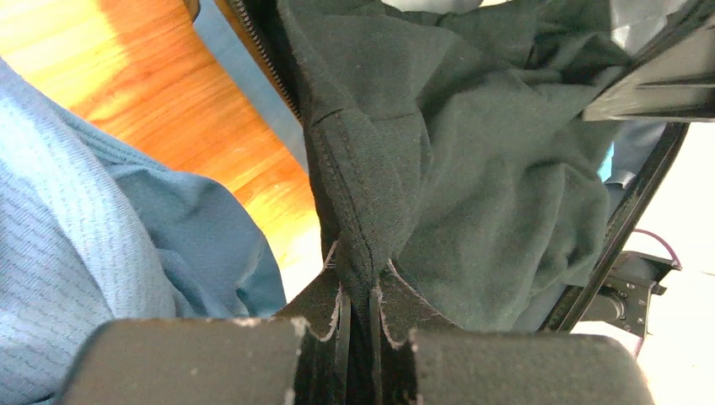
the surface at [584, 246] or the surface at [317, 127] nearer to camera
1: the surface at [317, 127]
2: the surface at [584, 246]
1
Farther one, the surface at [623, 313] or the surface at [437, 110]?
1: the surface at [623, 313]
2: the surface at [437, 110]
1
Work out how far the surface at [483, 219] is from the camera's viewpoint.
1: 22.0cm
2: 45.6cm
1
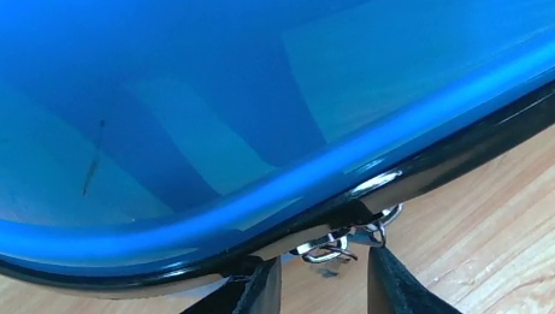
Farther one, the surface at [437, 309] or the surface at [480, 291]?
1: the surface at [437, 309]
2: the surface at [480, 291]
2
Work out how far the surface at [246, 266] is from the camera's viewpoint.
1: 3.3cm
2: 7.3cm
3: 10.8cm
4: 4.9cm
3
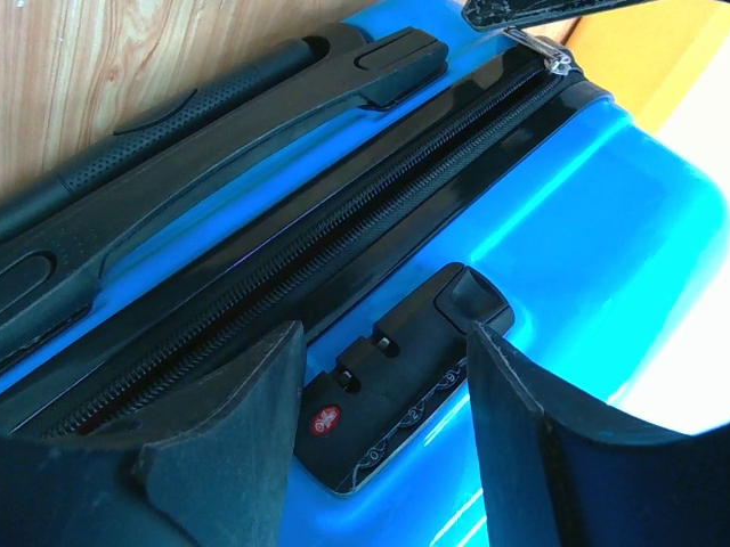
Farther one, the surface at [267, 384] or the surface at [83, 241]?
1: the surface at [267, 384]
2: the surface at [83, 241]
2
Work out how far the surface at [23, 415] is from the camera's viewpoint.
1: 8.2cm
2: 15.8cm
2
